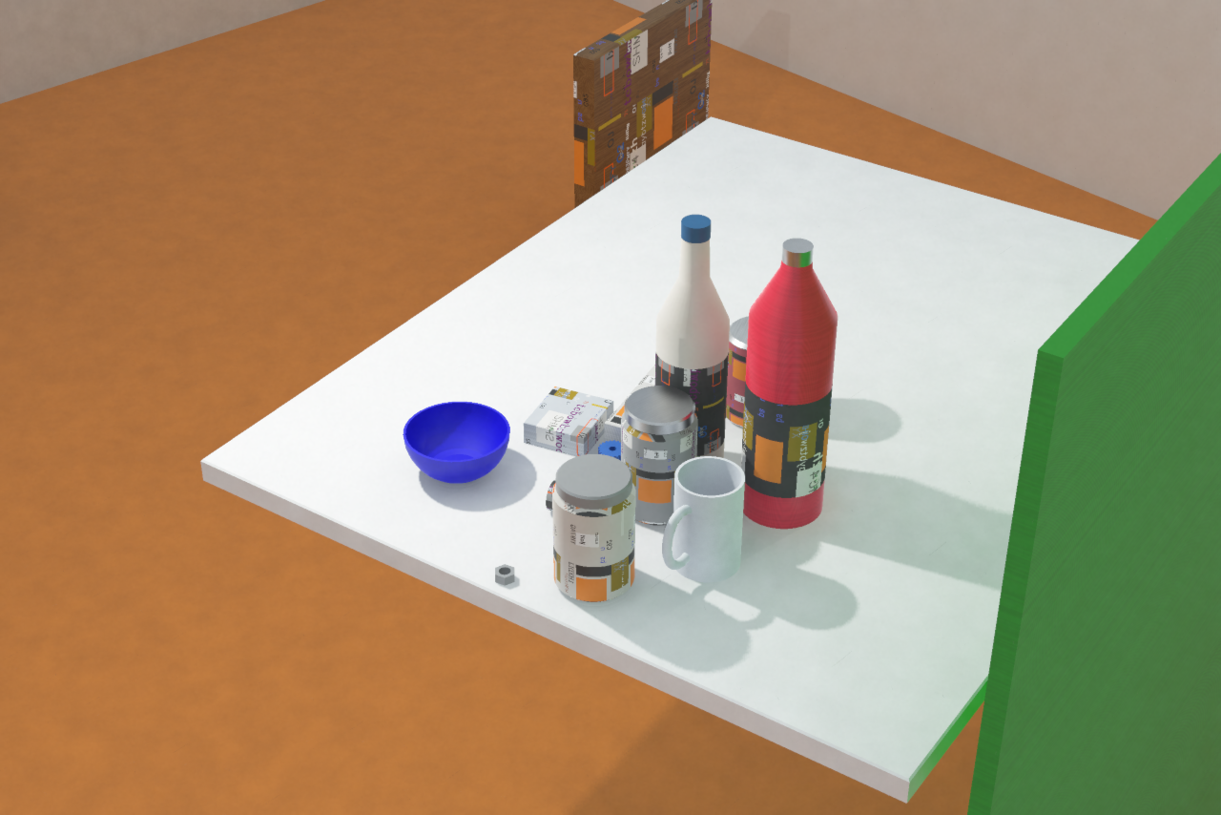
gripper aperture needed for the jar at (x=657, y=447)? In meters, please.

0.08 m

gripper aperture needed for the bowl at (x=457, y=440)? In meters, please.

0.11 m

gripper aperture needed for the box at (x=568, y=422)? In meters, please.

0.08 m

